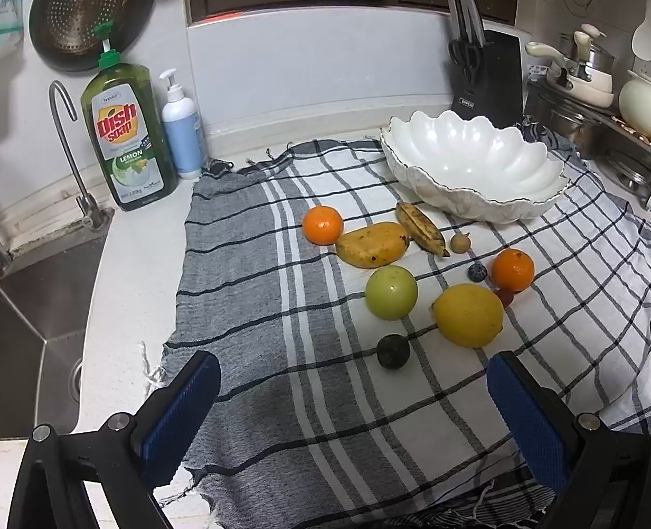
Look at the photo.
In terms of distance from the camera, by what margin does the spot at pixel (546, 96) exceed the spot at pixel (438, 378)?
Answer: 29.3cm
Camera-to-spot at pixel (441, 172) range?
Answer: 47.7cm
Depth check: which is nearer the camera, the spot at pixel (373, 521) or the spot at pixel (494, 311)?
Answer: The spot at pixel (373, 521)
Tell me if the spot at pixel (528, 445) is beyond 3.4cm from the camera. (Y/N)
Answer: Y
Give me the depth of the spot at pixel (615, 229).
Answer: 36.9cm
